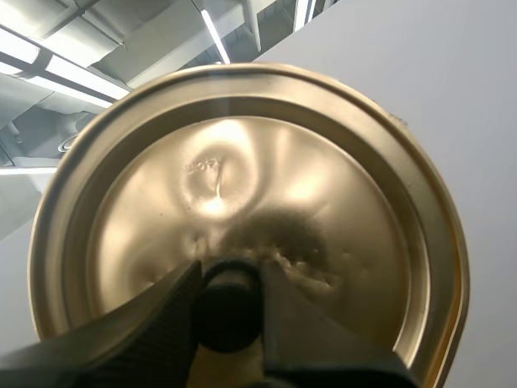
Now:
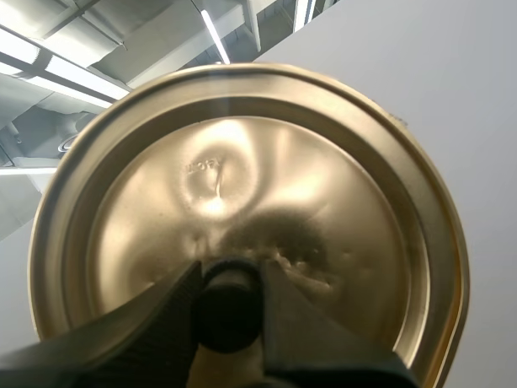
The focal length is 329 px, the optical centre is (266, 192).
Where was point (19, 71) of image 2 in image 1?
[19, 71]
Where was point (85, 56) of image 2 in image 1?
[85, 56]
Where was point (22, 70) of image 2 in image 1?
[22, 70]
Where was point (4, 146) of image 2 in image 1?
[4, 146]
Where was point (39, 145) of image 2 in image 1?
[40, 145]
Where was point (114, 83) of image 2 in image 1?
[115, 82]
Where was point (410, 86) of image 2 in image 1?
[411, 85]
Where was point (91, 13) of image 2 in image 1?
[91, 12]
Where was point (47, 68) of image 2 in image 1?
[47, 68]
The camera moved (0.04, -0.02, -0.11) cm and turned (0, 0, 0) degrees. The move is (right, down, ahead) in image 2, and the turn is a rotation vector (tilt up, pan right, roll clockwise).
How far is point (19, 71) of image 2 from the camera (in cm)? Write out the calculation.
In image 1: (19, 71)
Lens distortion: small
Without the rotation = (19, 71) rotated by (0, 0, 0) degrees = (19, 71)
Disparity in x = 19 − 19 = 0 px, too small to triangulate
Estimated depth ≈ 135.4 cm
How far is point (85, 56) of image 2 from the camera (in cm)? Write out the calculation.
In image 1: (85, 56)
Lens distortion: small
Without the rotation = (85, 56) rotated by (0, 0, 0) degrees = (85, 56)
Disparity in x = 85 − 85 = 0 px, too small to triangulate
Estimated depth ≈ 182.7 cm
